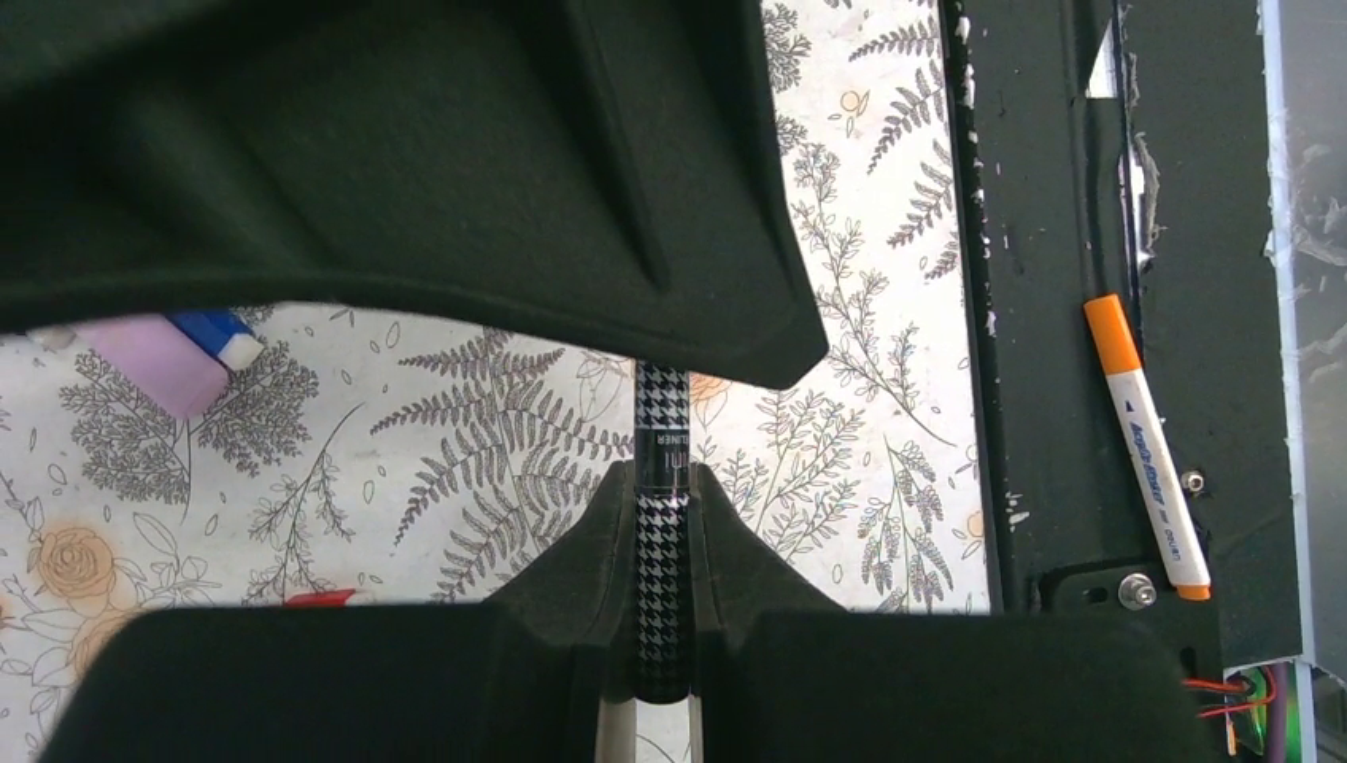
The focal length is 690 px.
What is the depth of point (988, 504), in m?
0.274
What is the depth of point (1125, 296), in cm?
27.1
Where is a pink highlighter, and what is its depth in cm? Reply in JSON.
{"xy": [180, 377], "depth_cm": 23.4}
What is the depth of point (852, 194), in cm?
26.2
